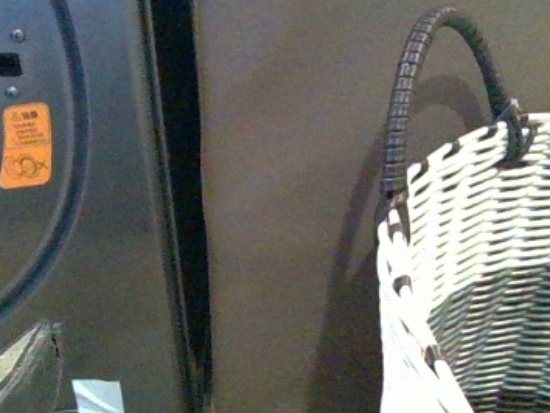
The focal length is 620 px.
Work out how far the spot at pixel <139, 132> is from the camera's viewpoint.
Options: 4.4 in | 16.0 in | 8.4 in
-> 16.0 in
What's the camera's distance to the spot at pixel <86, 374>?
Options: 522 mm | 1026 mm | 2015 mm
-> 522 mm
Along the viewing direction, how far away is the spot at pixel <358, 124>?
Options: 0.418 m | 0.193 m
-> 0.418 m
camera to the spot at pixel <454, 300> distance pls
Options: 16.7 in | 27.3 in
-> 16.7 in
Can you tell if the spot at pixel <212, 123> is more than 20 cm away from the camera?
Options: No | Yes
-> Yes
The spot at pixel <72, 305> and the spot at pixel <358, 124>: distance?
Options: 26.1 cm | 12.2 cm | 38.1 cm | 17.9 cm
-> 26.1 cm
